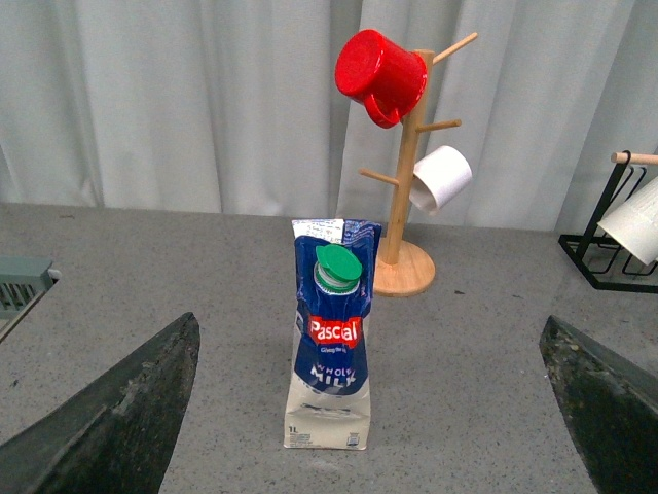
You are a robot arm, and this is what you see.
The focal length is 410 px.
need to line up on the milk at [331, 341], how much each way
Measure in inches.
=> Left 0.3 inches, down 4.6 inches.
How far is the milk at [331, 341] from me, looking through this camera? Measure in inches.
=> Roughly 10.5 inches.
